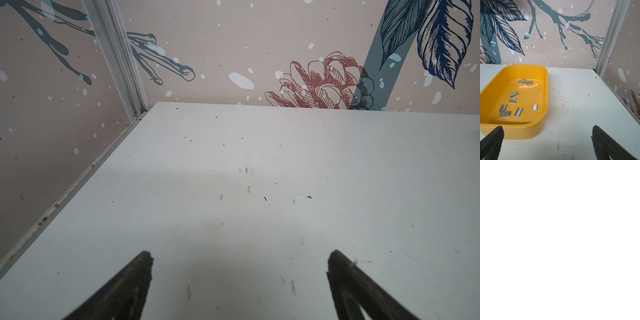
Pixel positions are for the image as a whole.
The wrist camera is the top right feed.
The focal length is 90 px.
What's the horizontal offset of the yellow tray seen at column 508, row 132 from the tool tip in this view?
A) 7 cm to the right
B) 7 cm to the left
B) 7 cm to the left
To get my fingers lined up with the staples seen at column 518, row 111, which way and how far do I move sideways?
A) 8 cm to the left
B) 8 cm to the right
A) 8 cm to the left
How much distance separates the camera from the yellow tray seen at column 508, row 132?
A) 10 cm
B) 16 cm
B) 16 cm
